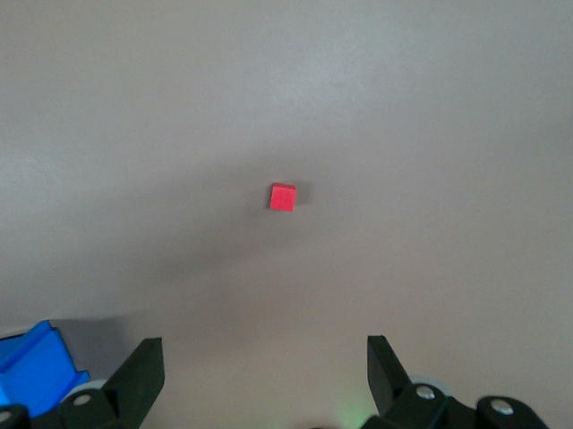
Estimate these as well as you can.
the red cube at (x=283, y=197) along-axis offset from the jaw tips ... 381 millimeters
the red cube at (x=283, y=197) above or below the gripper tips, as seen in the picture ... above
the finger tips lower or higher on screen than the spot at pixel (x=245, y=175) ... lower
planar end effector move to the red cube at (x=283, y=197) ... right: 6 millimeters, up: 45 millimeters
